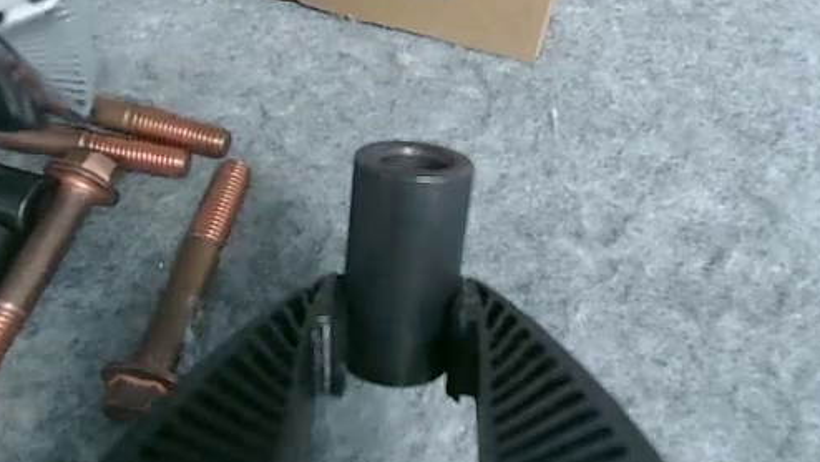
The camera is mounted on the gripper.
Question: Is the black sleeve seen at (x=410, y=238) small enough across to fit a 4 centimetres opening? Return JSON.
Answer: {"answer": true}

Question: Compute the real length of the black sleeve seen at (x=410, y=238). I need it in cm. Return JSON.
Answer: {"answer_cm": 3.8}

